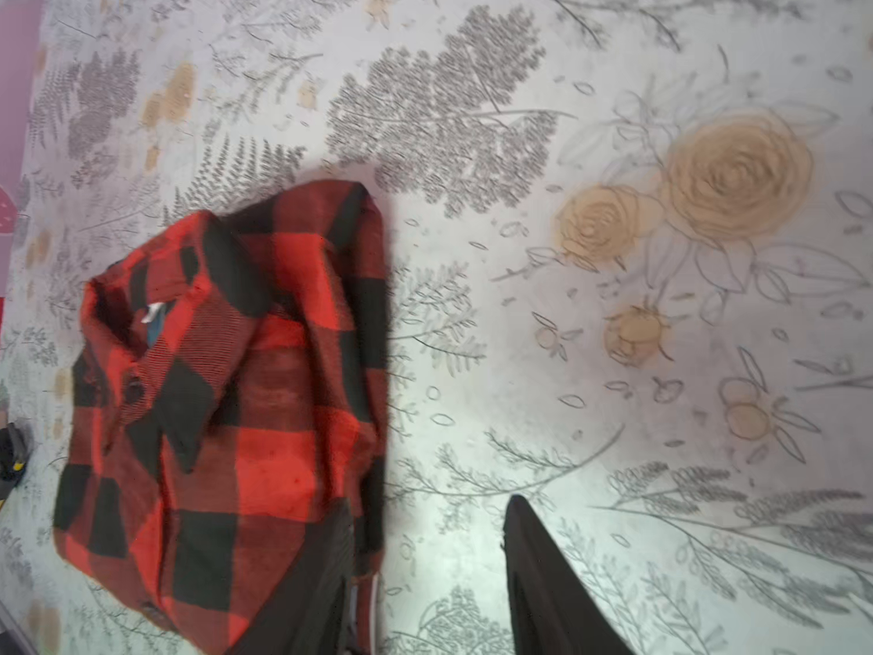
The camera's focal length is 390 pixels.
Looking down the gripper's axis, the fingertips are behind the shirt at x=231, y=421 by 7.3 centimeters.
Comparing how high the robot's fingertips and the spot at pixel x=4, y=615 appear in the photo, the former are higher.
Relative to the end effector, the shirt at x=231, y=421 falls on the left.
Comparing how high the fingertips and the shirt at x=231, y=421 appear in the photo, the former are lower.
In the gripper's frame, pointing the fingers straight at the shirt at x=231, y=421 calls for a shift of 8.7 centimeters left and 3.8 centimeters down.
